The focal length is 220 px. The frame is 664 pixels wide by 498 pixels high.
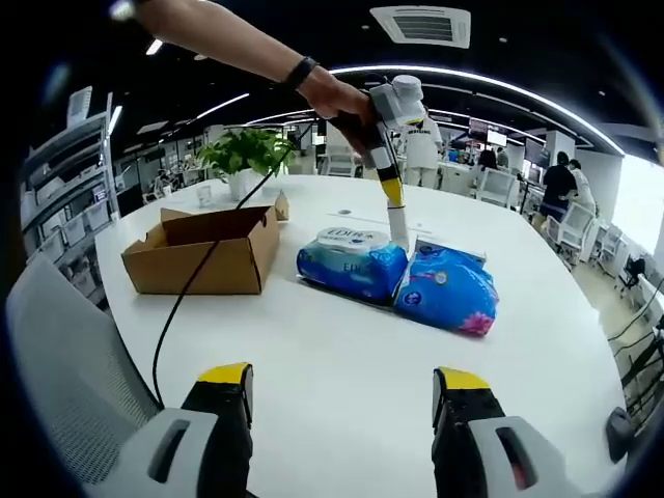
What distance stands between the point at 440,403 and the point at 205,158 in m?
0.93

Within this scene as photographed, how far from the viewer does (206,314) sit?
26.3cm

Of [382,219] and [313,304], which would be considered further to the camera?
[382,219]

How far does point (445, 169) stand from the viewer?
2641mm

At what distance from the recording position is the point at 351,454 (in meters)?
0.13

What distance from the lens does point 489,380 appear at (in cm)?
17.6

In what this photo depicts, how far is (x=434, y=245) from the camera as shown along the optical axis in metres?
0.31

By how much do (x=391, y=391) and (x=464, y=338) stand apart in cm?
11.8

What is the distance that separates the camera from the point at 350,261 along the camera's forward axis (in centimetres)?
28.6

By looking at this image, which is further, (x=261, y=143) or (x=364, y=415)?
(x=261, y=143)

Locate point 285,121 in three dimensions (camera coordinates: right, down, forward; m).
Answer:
(-1.645, -4.197, 5.121)

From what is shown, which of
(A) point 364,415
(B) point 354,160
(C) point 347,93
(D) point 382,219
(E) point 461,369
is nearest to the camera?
(A) point 364,415

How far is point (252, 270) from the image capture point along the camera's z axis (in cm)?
28.4

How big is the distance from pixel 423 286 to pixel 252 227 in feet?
1.09

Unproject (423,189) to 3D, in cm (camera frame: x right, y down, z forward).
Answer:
(38.9, -38.0, 96.1)

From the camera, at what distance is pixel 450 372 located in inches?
3.56

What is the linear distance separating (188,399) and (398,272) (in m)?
0.27

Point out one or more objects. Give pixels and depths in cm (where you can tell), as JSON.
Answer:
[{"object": "grey chair", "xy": [72, 354]}, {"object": "potted plant", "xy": [245, 156], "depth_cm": 66.8}, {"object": "black cable", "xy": [177, 303]}, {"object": "open cardboard shoe box", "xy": [201, 254], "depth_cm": 26.1}]
